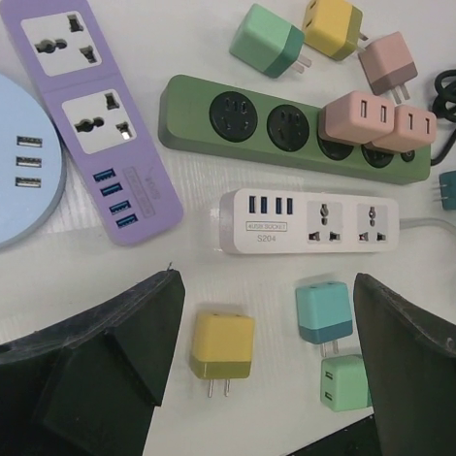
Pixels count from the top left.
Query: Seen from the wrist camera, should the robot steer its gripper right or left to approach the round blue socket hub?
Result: left
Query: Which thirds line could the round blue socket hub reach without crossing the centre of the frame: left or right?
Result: left
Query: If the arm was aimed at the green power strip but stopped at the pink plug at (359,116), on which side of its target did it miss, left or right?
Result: right
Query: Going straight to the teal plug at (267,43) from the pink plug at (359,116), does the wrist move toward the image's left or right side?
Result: left
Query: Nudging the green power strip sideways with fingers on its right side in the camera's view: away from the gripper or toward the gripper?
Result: away from the gripper
